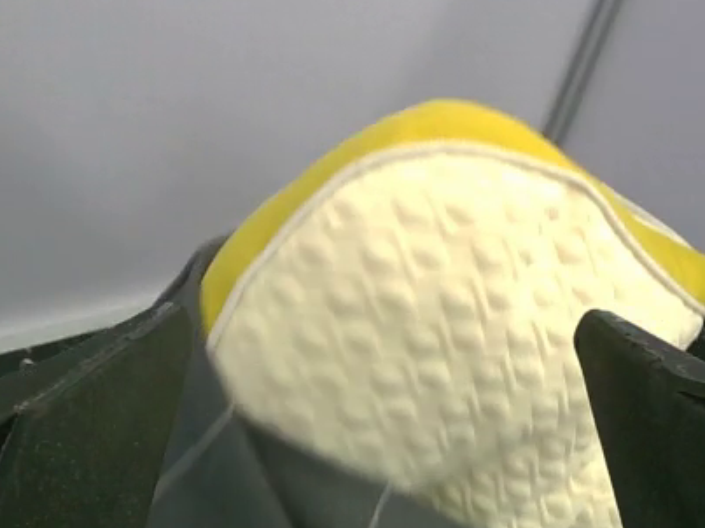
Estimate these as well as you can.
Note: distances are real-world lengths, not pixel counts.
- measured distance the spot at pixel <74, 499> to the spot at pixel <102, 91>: 0.588 meters.
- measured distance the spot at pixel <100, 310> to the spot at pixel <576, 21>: 0.722 meters.
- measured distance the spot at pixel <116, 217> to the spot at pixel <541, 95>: 0.617 meters.
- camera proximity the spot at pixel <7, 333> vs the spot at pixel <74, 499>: The spot at pixel <74, 499>.
